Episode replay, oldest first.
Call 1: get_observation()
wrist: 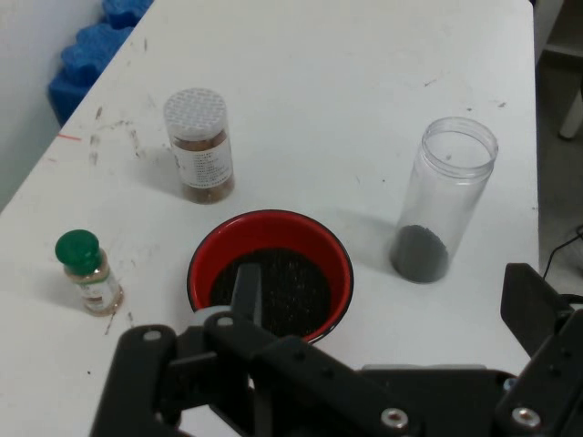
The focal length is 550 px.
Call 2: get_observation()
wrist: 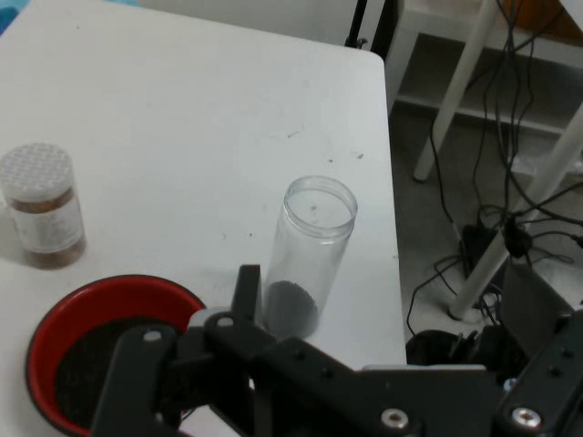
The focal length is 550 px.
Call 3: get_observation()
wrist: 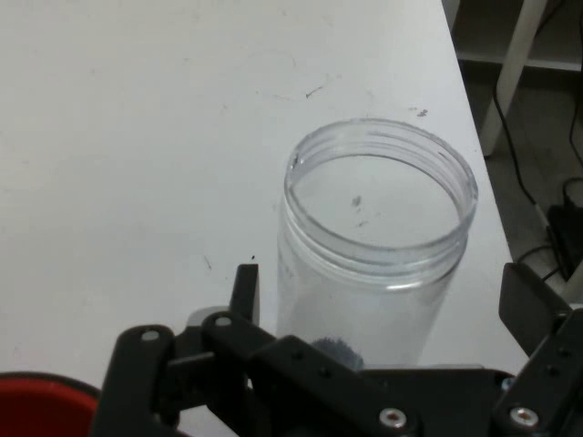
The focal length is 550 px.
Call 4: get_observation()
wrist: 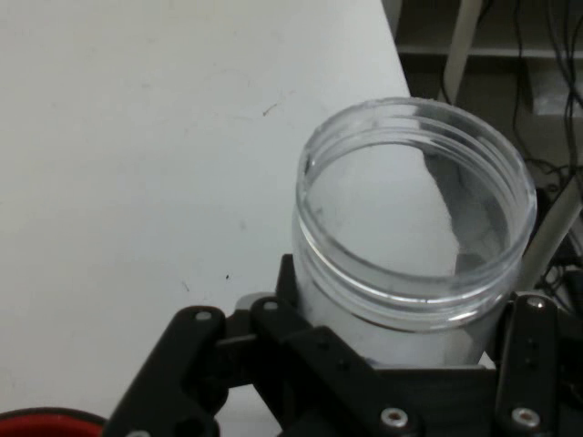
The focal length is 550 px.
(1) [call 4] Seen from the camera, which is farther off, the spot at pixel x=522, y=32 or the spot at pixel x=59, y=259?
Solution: the spot at pixel x=522, y=32
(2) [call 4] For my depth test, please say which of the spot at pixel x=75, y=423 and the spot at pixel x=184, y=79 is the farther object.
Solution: the spot at pixel x=184, y=79
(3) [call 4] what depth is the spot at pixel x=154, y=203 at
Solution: 451 mm
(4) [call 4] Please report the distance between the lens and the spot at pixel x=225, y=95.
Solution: 544 mm
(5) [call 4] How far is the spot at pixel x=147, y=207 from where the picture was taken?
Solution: 447 mm
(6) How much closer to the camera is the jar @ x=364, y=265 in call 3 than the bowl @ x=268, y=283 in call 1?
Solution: 382 mm
